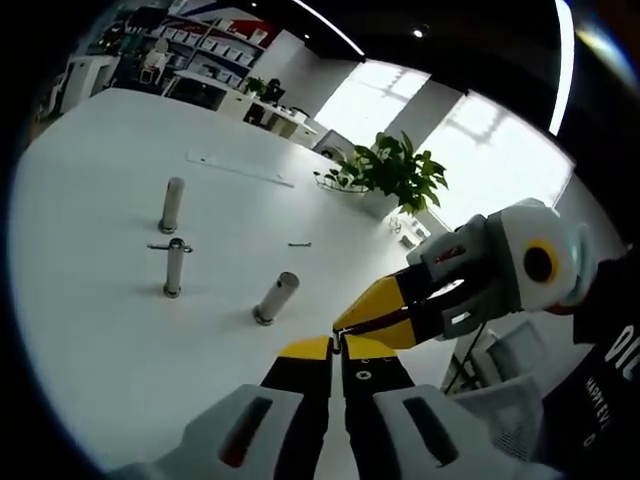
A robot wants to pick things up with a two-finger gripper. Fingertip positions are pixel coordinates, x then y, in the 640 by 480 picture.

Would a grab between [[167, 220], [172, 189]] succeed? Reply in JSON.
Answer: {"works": true}

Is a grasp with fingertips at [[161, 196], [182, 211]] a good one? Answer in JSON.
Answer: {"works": true}

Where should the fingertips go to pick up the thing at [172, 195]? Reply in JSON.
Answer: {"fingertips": [[155, 201], [187, 208]]}

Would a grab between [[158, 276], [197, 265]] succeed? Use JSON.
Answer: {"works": true}

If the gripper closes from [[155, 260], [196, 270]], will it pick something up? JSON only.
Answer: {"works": true}

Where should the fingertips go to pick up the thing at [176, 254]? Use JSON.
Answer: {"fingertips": [[152, 286], [197, 251]]}

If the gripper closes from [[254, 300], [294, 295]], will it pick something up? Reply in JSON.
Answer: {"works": true}

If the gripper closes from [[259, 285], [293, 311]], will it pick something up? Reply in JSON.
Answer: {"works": true}

